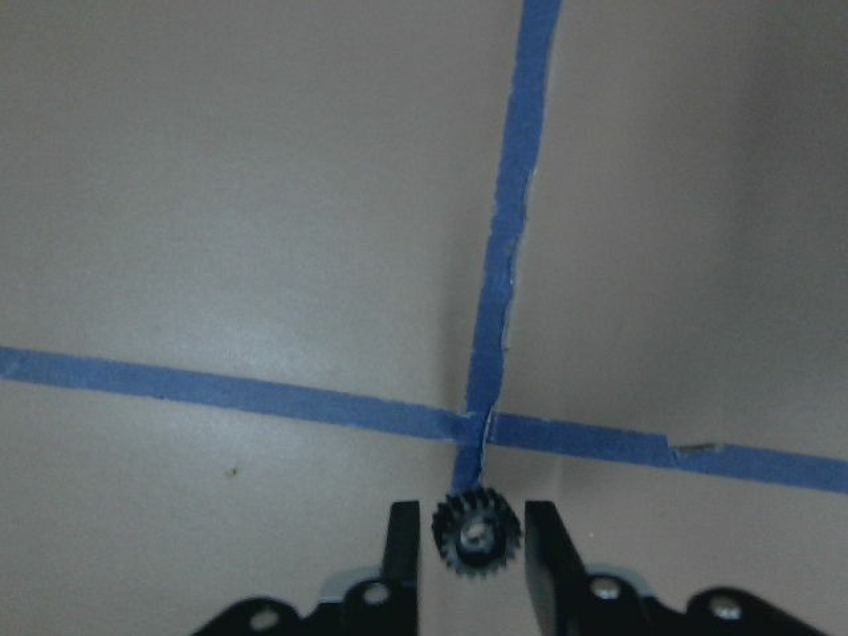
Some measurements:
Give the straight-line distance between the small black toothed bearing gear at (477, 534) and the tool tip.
Around 0.1 inches, I'd say.

